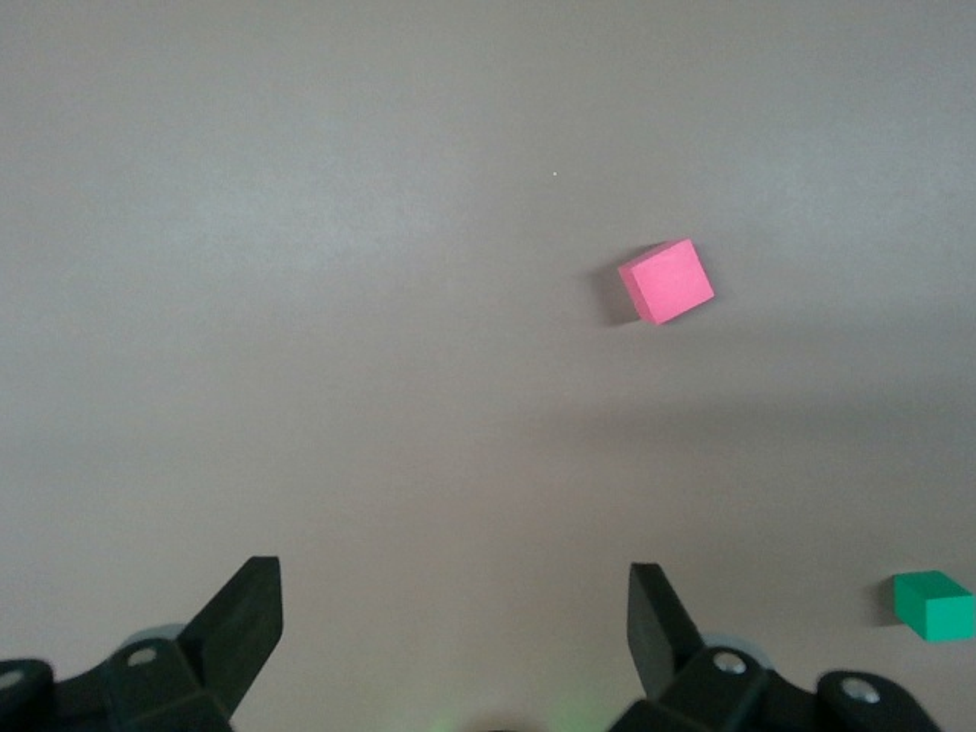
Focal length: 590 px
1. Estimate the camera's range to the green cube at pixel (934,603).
23.7 inches.
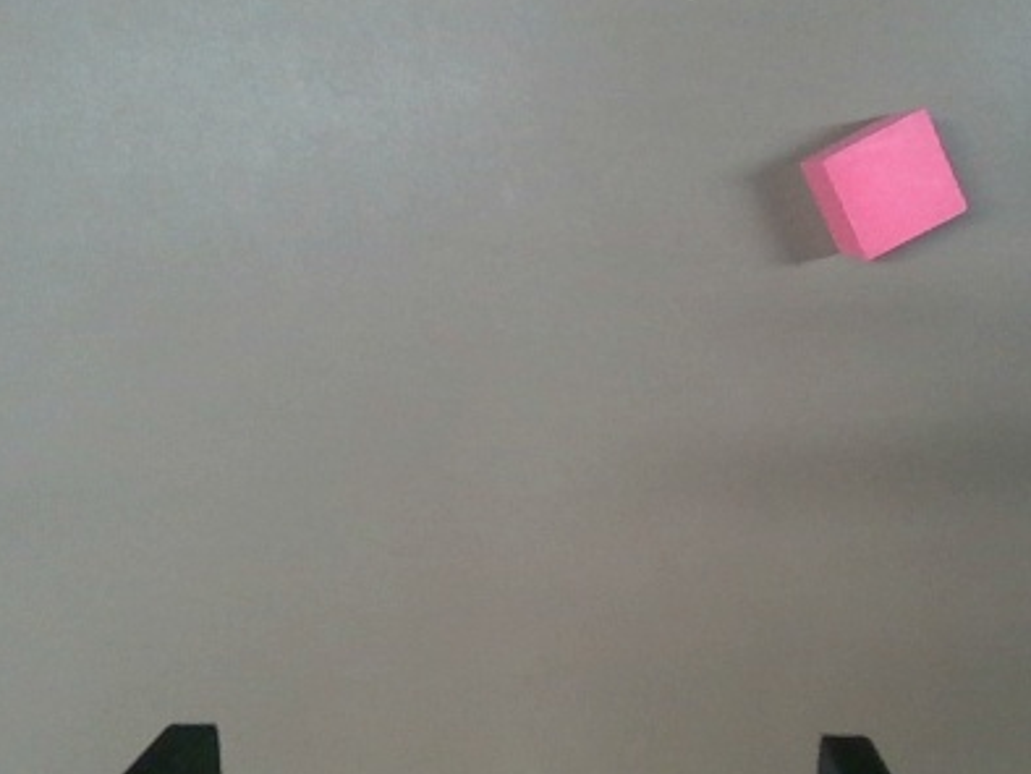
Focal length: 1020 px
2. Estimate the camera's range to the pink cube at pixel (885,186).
20.9 inches.
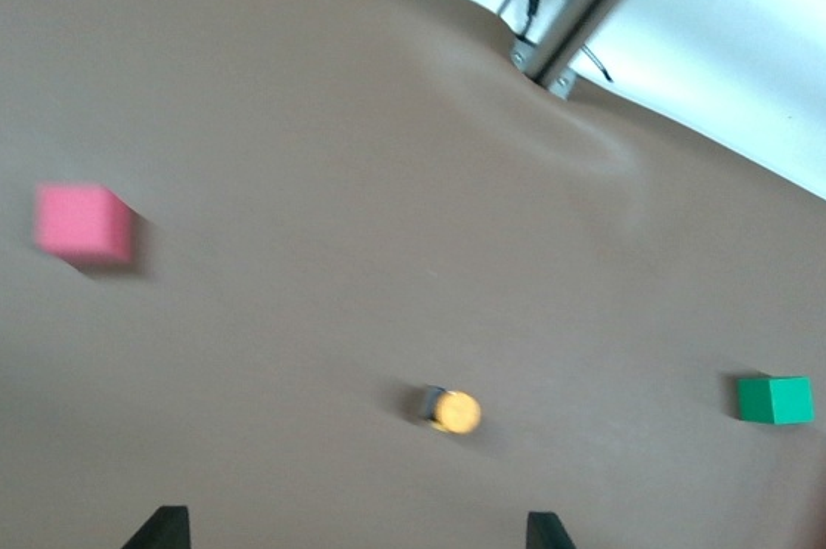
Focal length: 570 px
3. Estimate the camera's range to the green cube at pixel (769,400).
24.6 inches.
